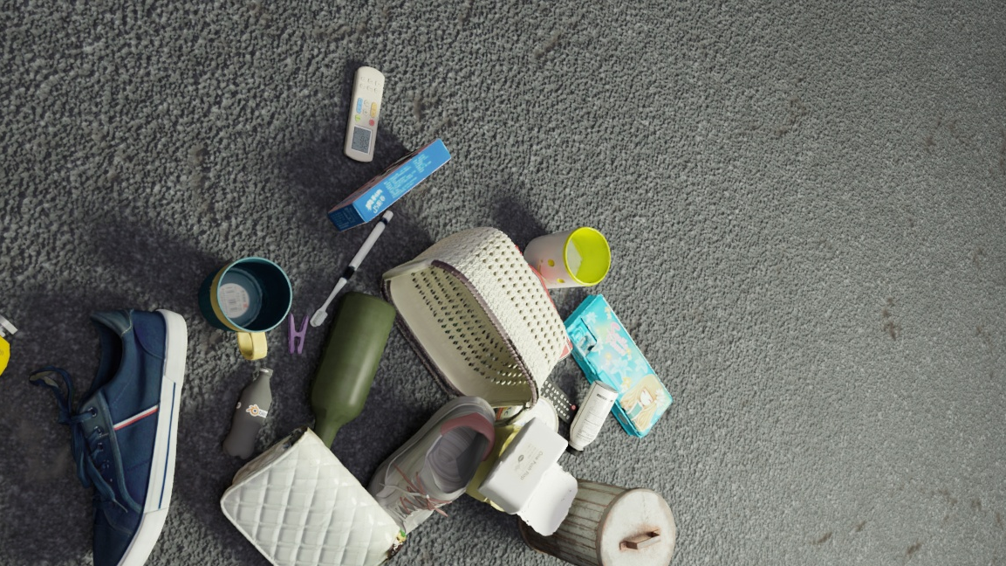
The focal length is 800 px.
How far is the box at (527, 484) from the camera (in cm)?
100.0
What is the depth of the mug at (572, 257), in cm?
115.8
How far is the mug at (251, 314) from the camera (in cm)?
91.6
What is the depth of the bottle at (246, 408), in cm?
95.2
